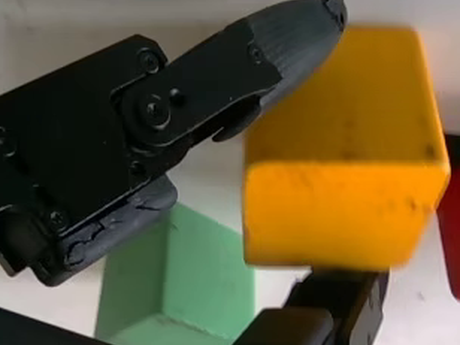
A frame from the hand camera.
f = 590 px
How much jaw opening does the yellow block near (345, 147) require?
~4.8 cm

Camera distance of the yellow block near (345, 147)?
~14.0 cm

